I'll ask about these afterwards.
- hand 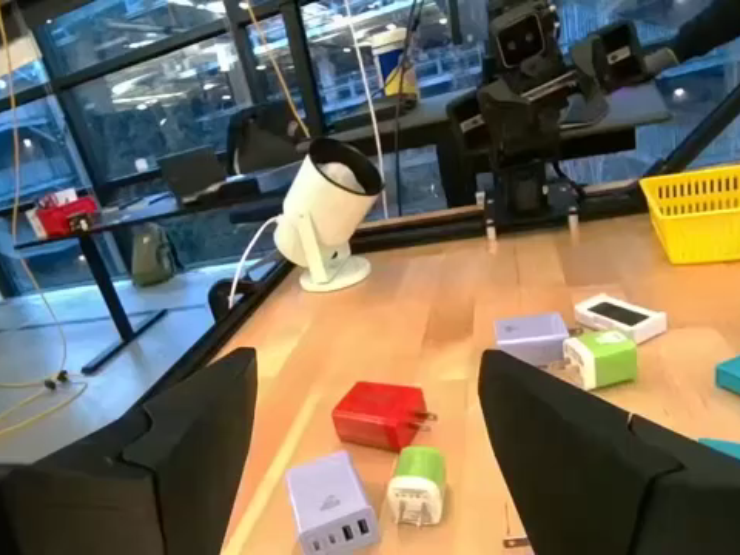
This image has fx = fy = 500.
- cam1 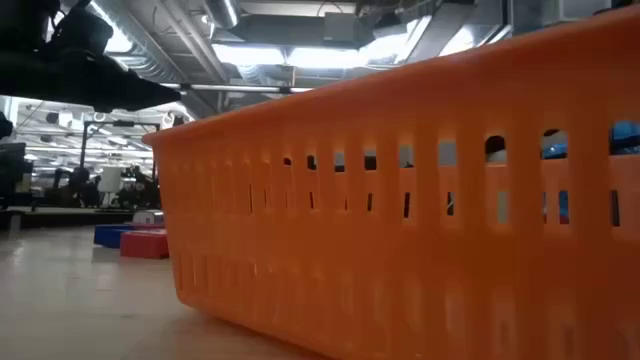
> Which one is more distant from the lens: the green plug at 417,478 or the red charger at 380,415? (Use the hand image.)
the red charger
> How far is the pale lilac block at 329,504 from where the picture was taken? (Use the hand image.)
11.4 in
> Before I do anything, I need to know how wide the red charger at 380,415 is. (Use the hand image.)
2.5 in
